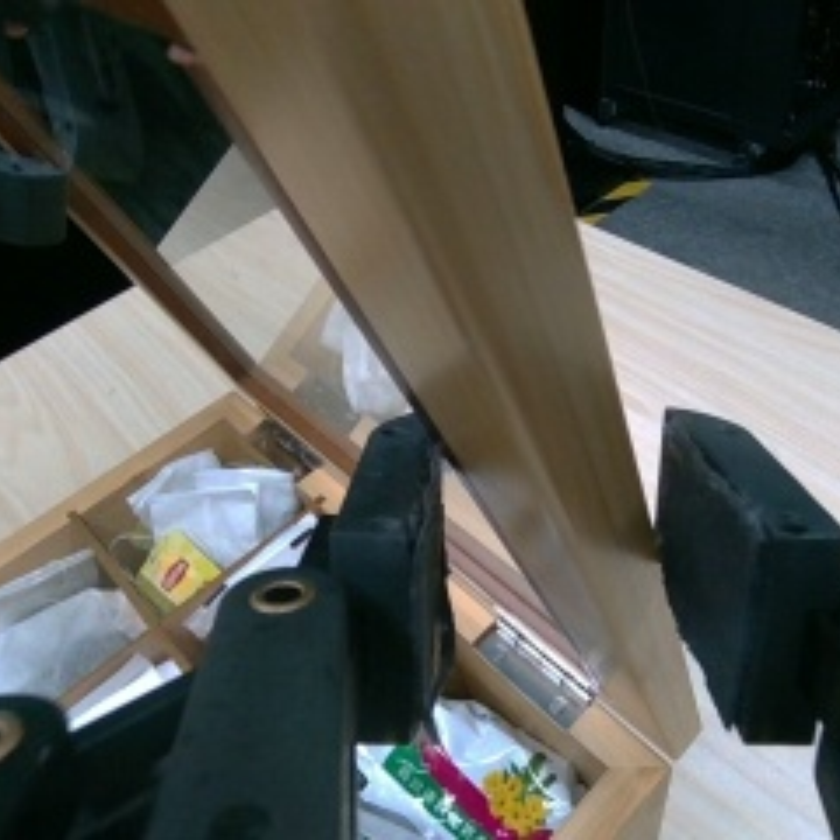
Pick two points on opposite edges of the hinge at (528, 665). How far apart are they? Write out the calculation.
True size ≈ 3.5 cm
Edges: (492, 631), (579, 712)
Size in pixels = √((579 − 492)² + (712 − 631)²) = 119 px
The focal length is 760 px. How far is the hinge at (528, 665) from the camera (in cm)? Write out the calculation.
Depth = focal length × true size ÷ size in pixels = 760 × 3.5 ÷ 119 = 22.4 cm
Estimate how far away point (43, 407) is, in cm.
45.0
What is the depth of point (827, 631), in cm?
7.2
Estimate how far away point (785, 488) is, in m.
0.078
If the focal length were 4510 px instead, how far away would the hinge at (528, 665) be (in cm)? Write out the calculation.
Depth = focal length × true size ÷ size in pixels = 4510 × 3.5 ÷ 119 = 132.6 cm
